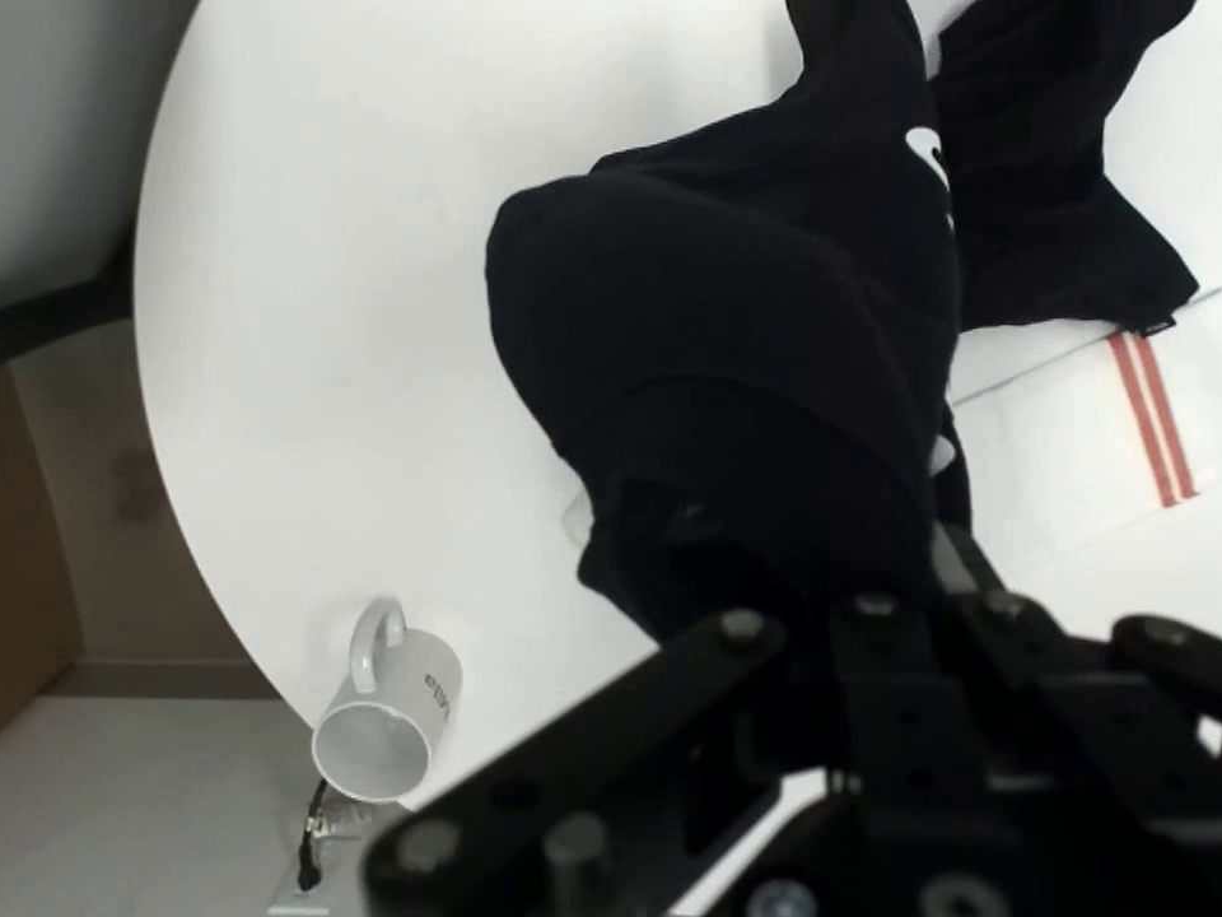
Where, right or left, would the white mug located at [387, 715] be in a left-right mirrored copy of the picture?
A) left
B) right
B)
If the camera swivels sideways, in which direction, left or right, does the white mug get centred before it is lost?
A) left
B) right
A)
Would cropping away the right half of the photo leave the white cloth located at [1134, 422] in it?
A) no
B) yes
A)
